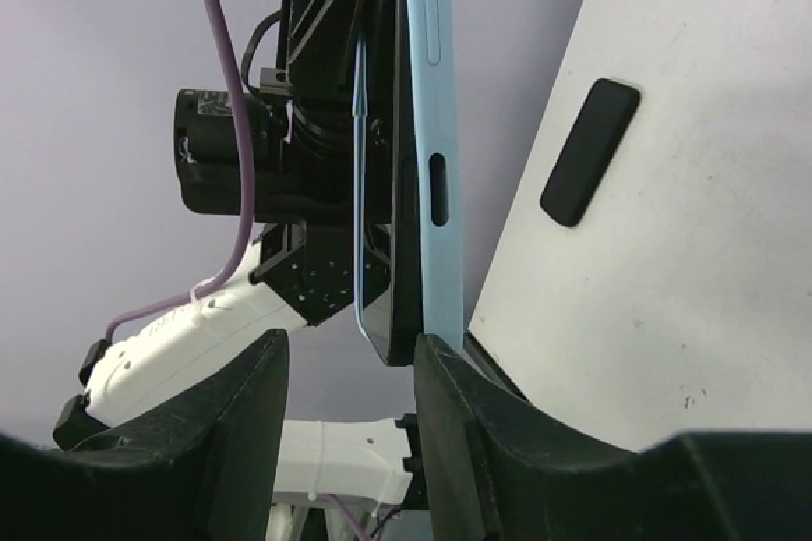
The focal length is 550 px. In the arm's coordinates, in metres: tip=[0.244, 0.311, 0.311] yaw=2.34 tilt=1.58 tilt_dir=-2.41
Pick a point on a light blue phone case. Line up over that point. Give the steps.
Light blue phone case: pixel (429, 4)
Where the gripper would land: right of the image
Offset right in the image ≈ 0.068 m (measured in the arm's xy plane; from this camera angle, the point appears left of the landing spot)
Offset up in the image ≈ 0.064 m
Image right, in the arm's axes = (cos(yaw), sin(yaw)) = (cos(2.34), sin(2.34)) = (-0.696, 0.718)
Image up, in the arm's axes = (-sin(yaw), cos(yaw)) = (-0.718, -0.696)
Move = offset right × image right + offset up × image up = 0.068 × (-0.696, 0.718) + 0.064 × (-0.718, -0.696) = (-0.093, 0.004) m
Goal = tip + move = (0.244, 0.311) + (-0.093, 0.004) = (0.151, 0.315) m
Distance to move = √((-0.093)² + 0.004²) = 0.093 m
Lined up to begin with (within 0.02 m)? 0.093 ≥ 0.02, so no
